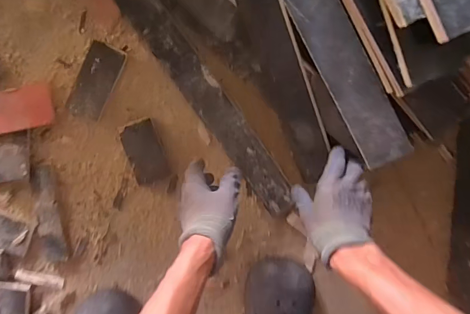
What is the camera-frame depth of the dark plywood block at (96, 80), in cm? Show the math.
Edge pixels: (110, 46), (81, 117)
Physical size across the line of sight ≈ 13.1 cm
Size in pixels = √((110 - 81)² + (117 - 46)²) = 77 px
Focal length ≈ 350 px
Distance = focal length · physical size / size in pixels = 350 · 13.1 / 77 = 59.5 cm
